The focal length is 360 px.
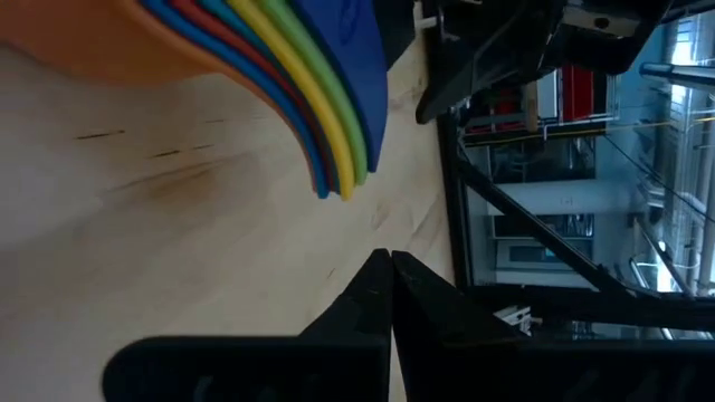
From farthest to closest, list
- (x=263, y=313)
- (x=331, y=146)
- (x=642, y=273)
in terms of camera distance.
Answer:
(x=642, y=273)
(x=263, y=313)
(x=331, y=146)

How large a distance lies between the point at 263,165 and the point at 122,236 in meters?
0.073

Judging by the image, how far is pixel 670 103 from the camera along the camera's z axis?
4.028m

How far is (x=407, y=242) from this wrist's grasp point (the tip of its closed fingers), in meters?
0.262

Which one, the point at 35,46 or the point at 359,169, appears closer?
the point at 35,46

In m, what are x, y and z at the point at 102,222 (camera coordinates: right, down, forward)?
(-0.077, 0.005, 0.107)

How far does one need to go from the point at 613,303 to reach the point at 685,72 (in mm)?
4597

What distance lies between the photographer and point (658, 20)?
15.9 cm

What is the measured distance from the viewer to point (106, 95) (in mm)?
110

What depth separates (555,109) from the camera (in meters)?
1.993

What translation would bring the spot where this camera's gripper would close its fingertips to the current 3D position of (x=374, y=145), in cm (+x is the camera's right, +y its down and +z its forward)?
(-0.5, -4.0, 1.9)

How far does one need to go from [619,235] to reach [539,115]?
344.8 cm

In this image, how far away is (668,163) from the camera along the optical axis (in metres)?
4.121

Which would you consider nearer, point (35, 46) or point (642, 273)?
point (35, 46)

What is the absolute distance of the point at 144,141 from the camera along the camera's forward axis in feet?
0.394

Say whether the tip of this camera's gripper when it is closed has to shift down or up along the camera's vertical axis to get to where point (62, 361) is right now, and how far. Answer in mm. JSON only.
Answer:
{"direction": "down", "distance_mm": 23}

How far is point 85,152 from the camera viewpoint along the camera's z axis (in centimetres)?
10.4

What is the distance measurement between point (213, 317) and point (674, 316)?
1.820 ft

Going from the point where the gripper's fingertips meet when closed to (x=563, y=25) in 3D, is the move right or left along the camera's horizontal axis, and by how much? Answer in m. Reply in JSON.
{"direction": "right", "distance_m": 0.099}

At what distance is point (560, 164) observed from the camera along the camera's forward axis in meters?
4.609

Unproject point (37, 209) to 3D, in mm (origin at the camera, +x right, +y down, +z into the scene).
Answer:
(-84, 1, 93)

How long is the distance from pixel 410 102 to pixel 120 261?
1.093 feet

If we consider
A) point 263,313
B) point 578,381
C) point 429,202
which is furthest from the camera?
point 429,202

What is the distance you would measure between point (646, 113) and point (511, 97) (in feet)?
10.884

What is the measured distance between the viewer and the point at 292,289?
0.191 metres

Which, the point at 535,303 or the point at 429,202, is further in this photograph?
the point at 535,303

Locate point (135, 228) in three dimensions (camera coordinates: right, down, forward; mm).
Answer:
(-73, 8, 117)
